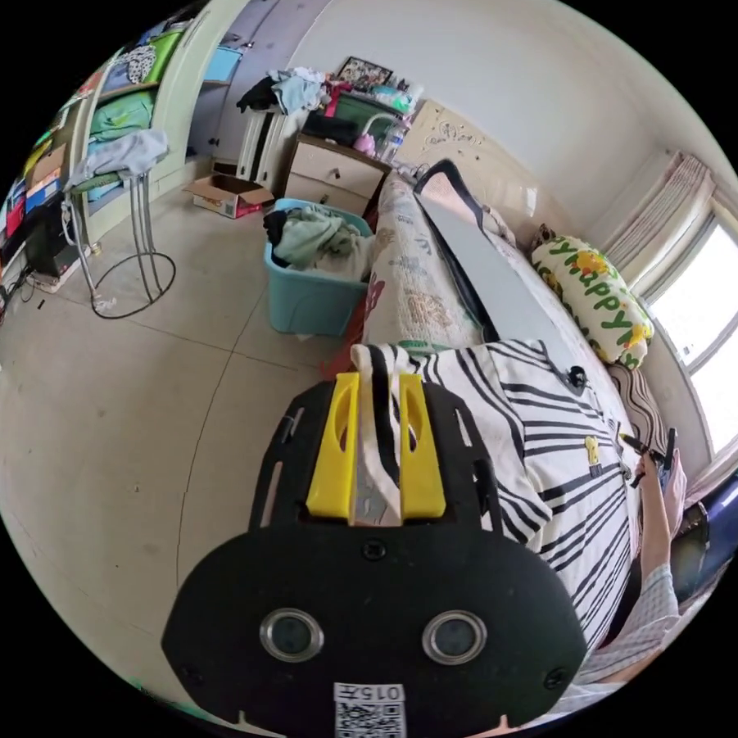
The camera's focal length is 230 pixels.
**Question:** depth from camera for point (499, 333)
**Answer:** 34.3 cm

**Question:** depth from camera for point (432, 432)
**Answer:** 8.4 cm

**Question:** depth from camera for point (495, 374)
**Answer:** 27.7 cm

